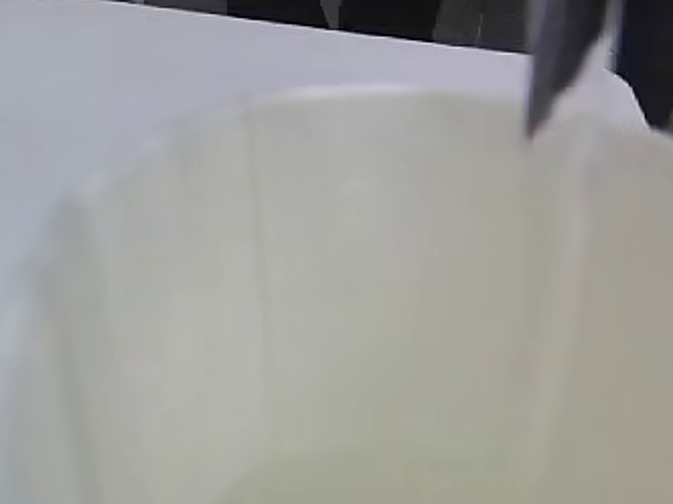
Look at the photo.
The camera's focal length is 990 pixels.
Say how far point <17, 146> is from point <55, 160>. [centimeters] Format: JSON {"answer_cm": 1.9}
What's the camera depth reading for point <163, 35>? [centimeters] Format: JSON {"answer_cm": 51.8}
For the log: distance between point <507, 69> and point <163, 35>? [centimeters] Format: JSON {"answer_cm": 17.9}
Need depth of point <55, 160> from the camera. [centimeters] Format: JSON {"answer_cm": 40.0}
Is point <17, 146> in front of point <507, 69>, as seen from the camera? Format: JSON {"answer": true}
